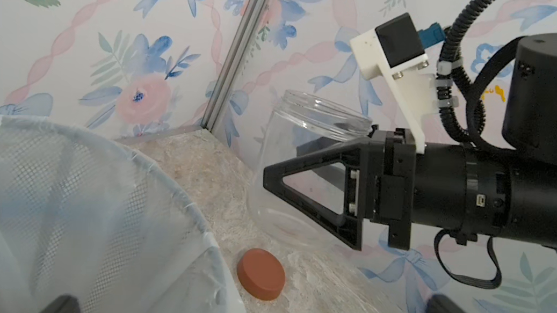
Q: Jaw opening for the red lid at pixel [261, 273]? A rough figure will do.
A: My estimate is 8 centimetres.
